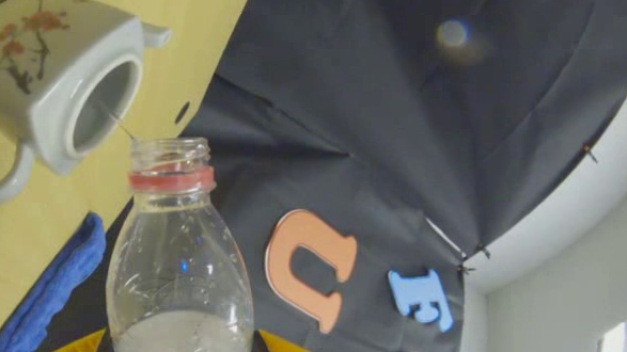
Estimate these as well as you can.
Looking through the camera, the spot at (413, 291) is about 122.8cm away.
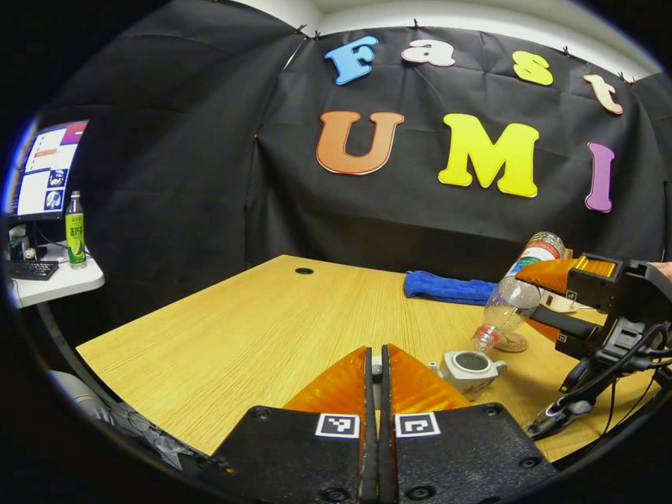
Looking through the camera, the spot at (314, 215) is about 83.3cm away.
